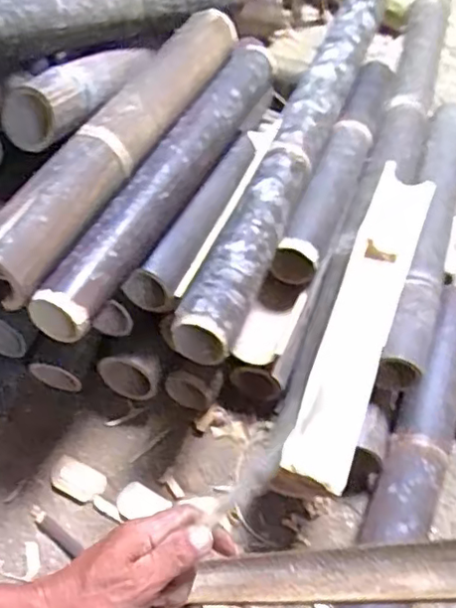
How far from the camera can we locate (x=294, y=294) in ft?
2.55

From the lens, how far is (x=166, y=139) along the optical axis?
715 mm

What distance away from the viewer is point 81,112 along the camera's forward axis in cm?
65.2

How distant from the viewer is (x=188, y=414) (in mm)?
736

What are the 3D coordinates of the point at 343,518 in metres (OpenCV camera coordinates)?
(0.129, 0.246, 0.685)

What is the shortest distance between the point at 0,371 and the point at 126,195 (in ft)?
0.92

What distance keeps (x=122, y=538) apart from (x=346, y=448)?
292 mm

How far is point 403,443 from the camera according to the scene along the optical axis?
692 millimetres

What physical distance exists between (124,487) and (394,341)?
0.34m

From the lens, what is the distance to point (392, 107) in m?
0.98

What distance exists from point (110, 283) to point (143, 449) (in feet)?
0.76

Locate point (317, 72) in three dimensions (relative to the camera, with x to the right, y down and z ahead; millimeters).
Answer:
(110, -294, 903)

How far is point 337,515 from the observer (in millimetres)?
686

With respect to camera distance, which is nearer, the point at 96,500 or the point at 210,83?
the point at 96,500

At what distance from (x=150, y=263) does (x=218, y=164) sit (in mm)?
166

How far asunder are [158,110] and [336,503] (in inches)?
18.75

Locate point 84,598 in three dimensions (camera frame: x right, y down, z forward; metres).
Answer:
(-0.093, 0.193, 0.366)

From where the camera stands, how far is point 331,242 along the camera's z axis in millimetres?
837

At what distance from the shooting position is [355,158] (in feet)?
2.90
